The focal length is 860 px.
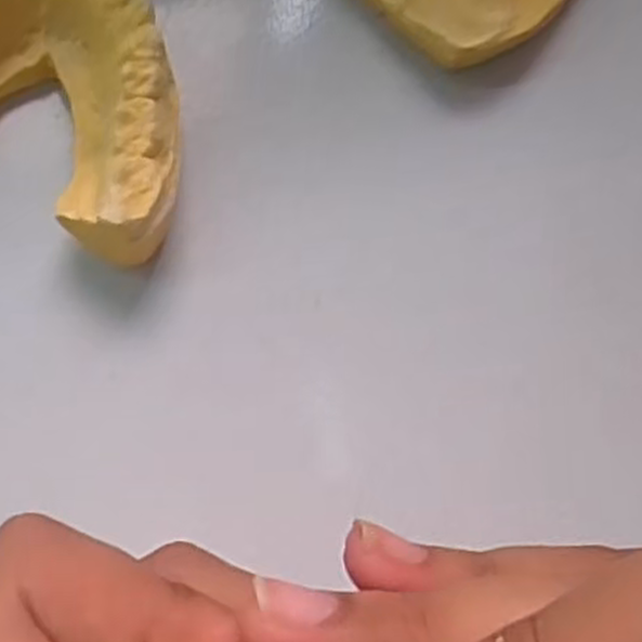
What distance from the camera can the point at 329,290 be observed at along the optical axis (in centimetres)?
20.6

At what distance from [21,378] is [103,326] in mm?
22

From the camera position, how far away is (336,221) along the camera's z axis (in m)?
0.208

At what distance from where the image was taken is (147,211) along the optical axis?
170 mm

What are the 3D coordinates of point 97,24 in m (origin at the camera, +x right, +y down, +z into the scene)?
(-0.047, -0.061, 0.180)

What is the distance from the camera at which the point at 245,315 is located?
0.199 meters

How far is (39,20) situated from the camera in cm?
18.2

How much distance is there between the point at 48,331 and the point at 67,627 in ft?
0.305

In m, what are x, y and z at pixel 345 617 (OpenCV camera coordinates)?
(0.003, 0.036, 0.103)

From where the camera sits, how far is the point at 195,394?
0.191 m

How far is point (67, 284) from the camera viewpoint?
188 millimetres

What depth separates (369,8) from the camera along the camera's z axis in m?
0.207

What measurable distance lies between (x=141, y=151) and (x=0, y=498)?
0.258ft

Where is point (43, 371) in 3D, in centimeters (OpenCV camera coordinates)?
(-6.2, 1.1, 18.3)

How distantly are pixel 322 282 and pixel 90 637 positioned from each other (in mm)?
116

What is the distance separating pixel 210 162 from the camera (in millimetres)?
198
